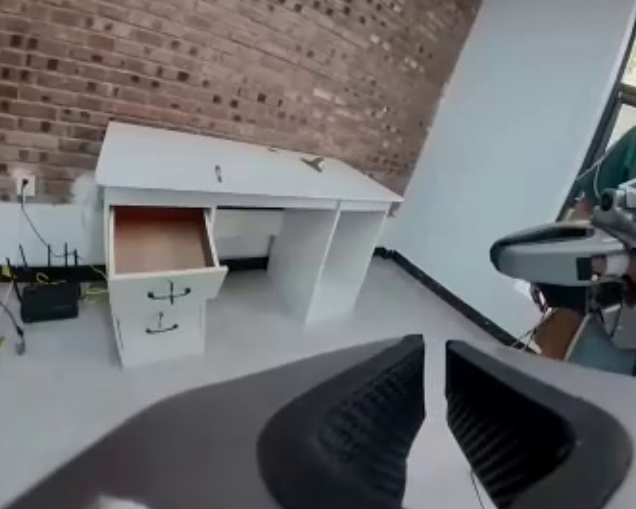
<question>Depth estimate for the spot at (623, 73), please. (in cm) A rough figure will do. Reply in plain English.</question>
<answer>The spot at (623, 73) has a depth from the camera of 91 centimeters.</answer>
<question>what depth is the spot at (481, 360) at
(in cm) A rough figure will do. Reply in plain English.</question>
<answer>In this image, the depth of the spot at (481, 360) is roughly 8 centimeters.</answer>
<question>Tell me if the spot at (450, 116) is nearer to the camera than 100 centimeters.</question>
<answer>No</answer>
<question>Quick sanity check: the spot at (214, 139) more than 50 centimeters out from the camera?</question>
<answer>Yes</answer>
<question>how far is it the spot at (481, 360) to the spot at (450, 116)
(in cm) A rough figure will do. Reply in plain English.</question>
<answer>The estimated distance from the spot at (450, 116) to the spot at (481, 360) is 225 centimeters.</answer>
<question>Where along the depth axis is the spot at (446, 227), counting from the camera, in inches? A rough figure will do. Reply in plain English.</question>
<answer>Measured from the camera, the spot at (446, 227) is 78 inches away.</answer>
